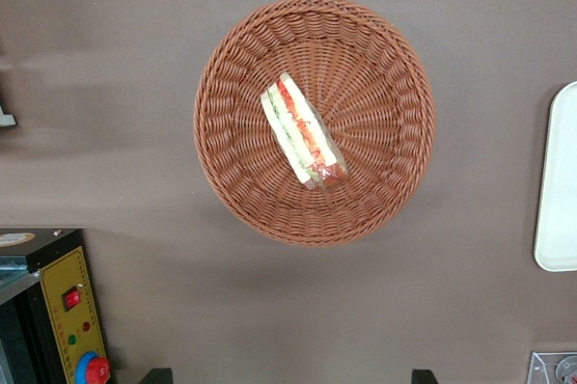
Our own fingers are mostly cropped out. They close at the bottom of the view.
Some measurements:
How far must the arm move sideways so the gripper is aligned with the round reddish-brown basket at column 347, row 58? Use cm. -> right 4.1 centimeters
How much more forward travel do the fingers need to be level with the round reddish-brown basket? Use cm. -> about 37.9 centimeters
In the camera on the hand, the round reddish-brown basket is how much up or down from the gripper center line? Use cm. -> up 22.7 centimeters
